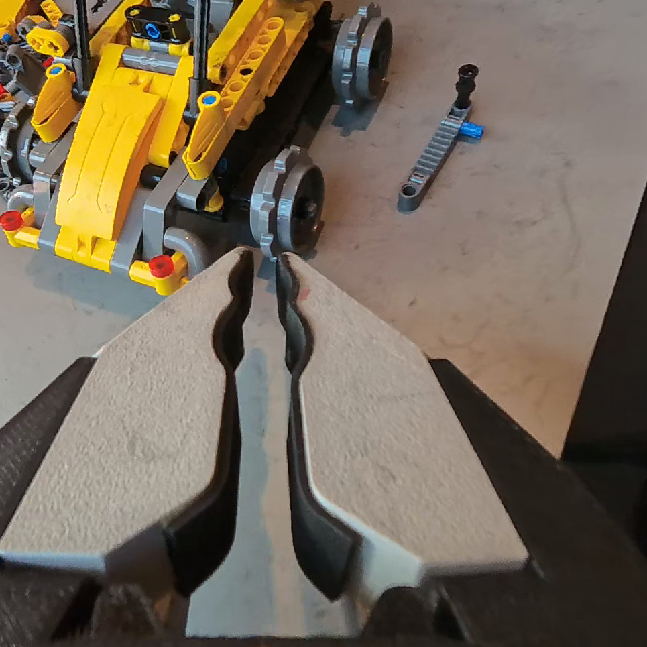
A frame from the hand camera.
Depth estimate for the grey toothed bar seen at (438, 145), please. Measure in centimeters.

21.4 centimeters.

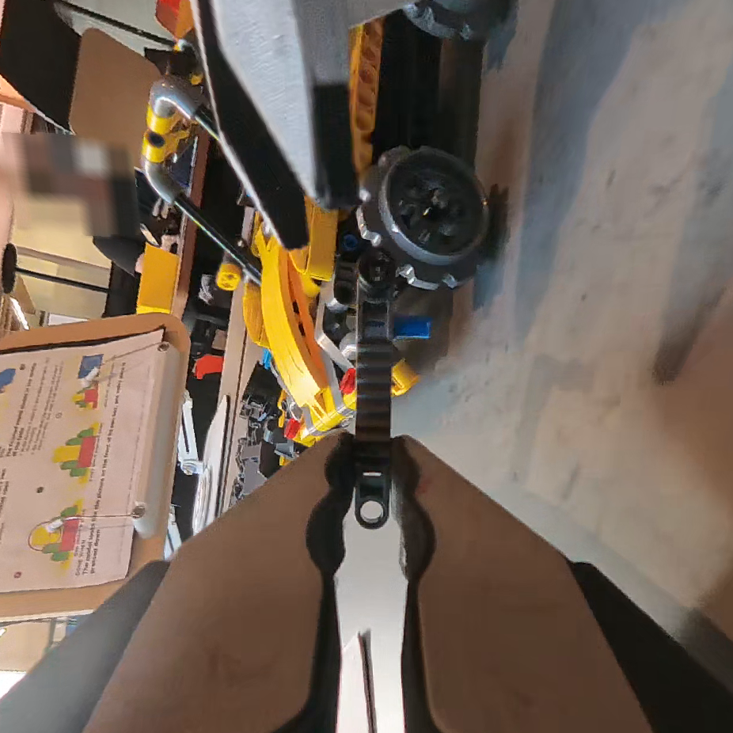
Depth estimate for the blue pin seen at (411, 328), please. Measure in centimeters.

14.1 centimeters.

